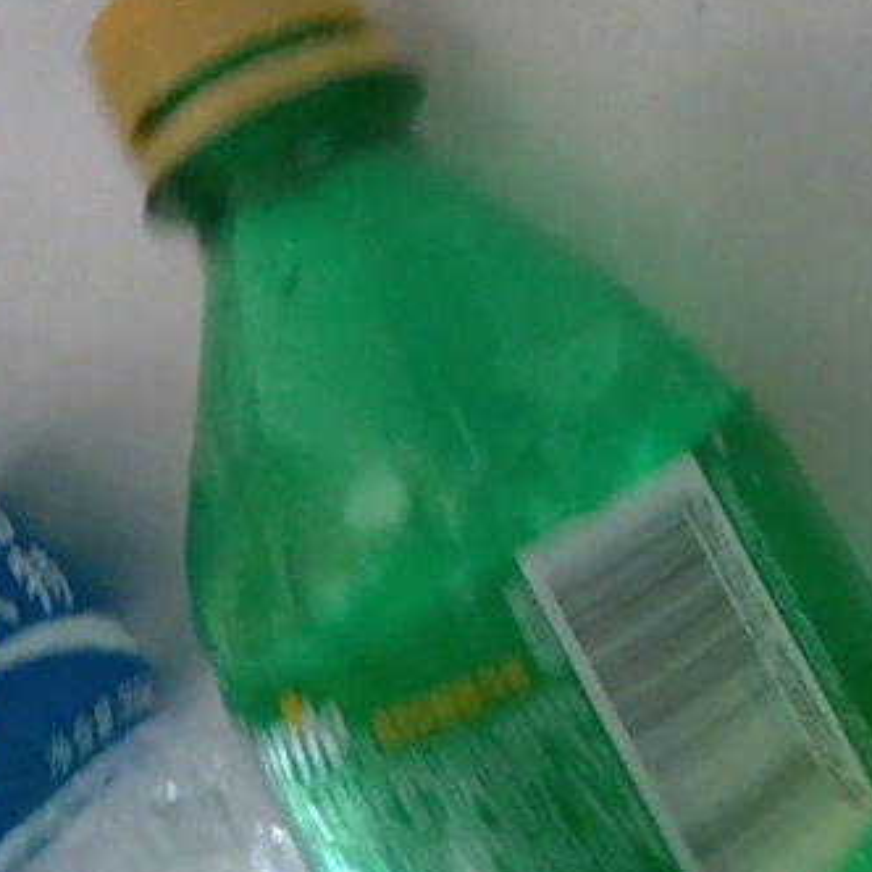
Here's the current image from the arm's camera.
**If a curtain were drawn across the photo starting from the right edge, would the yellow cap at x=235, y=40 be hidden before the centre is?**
no

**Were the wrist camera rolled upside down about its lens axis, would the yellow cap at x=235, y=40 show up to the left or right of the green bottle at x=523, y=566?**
right

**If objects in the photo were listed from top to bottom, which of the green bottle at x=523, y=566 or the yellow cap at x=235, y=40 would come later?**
the green bottle

